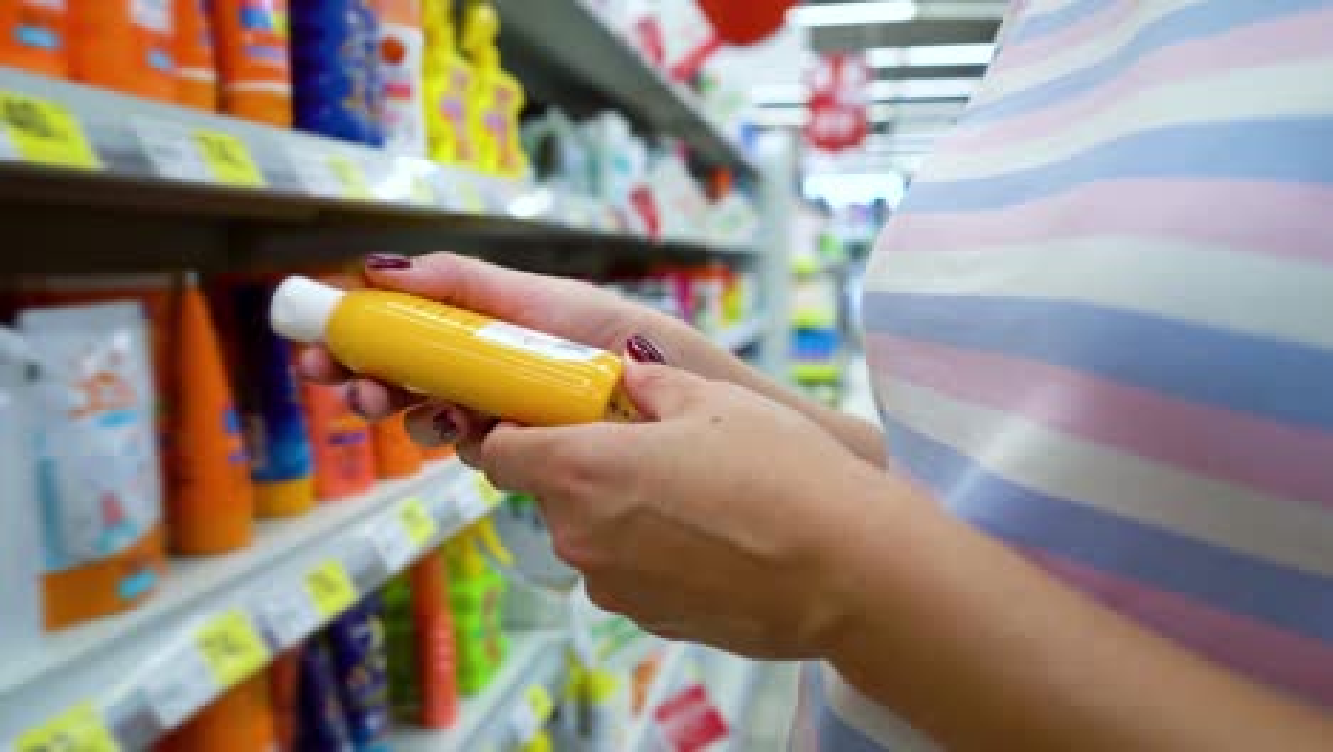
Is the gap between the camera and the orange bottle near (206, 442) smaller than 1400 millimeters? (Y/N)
Y
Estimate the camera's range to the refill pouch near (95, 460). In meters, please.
approx. 0.784 meters
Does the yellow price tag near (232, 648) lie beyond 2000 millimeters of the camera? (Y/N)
N
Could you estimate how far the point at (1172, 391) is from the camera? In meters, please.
approx. 0.559 meters
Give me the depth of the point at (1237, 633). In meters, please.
approx. 0.555 meters
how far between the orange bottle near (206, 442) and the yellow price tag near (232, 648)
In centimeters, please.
approx. 14.2 centimeters
